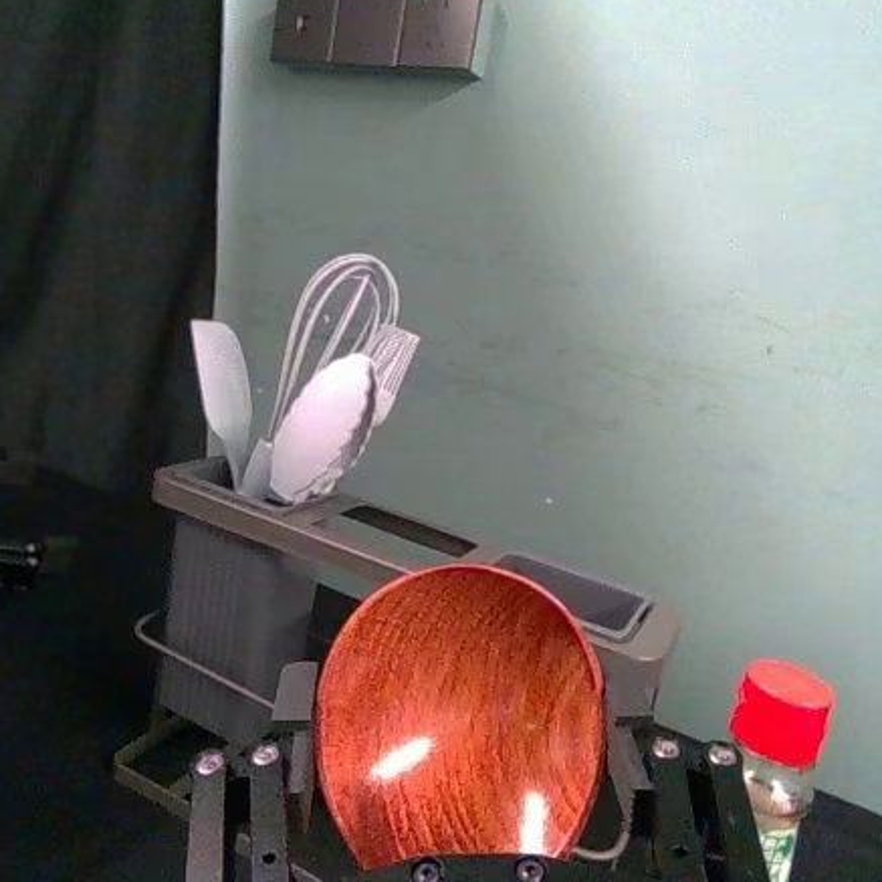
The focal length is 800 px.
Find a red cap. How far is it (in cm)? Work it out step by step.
Location: (788, 701)
Edge pixels: (769, 759), (795, 665)
Span in the image = √((795 - 769)² + (759 - 665)²) = 98 px
Real span ≈ 3.4 cm
Distance from the camera = focal length · real span / span in the image = 800 · 3.4 / 98 = 27.8 cm
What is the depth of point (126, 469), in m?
1.041
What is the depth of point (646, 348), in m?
0.834
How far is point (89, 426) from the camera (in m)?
1.030
